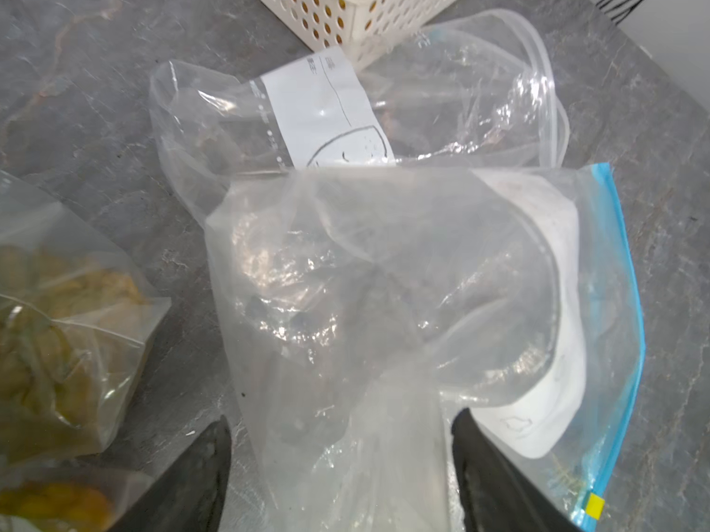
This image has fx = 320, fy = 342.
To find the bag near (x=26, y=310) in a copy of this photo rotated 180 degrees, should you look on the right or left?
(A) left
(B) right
B
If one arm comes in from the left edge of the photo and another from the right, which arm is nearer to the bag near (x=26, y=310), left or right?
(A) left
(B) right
A
